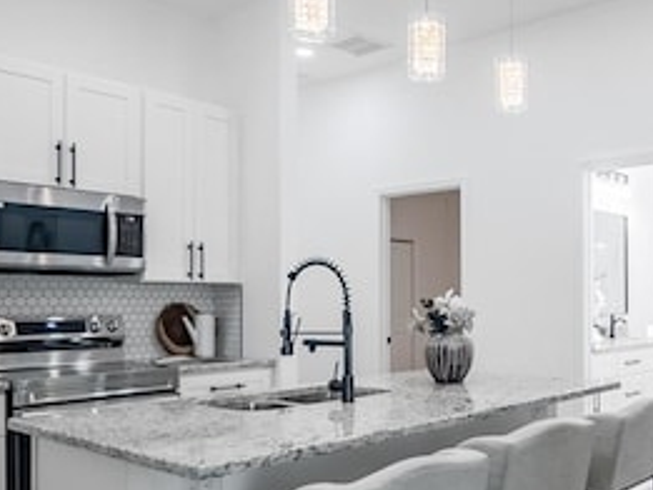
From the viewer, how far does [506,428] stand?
2904mm

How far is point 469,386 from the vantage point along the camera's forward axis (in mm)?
3035

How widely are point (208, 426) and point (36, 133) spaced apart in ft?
8.18

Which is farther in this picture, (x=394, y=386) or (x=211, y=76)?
(x=211, y=76)

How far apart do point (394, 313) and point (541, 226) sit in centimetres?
255

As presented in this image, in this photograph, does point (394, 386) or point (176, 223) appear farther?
point (176, 223)

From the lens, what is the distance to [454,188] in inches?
213

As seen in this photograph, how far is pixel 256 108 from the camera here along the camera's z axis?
4.91 m

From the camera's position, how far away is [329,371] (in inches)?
246

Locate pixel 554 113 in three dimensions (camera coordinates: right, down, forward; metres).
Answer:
(1.43, -0.82, 4.79)

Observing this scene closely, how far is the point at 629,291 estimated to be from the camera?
6.57 metres

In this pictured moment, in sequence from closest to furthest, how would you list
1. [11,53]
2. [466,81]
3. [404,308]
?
[11,53]
[466,81]
[404,308]

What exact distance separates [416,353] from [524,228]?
242cm

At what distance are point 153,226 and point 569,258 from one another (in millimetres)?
2422

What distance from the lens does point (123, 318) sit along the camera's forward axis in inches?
188

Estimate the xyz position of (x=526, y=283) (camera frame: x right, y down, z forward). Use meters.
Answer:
(1.29, 0.25, 4.89)

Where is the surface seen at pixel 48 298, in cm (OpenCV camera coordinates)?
(-142, 30, 447)

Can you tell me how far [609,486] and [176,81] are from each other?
12.1ft

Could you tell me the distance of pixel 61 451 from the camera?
7.57ft

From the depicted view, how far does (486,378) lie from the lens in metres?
3.29

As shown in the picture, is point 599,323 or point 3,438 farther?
point 599,323

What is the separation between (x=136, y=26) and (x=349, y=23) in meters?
1.29

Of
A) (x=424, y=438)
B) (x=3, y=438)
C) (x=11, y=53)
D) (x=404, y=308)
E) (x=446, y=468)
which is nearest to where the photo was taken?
(x=446, y=468)
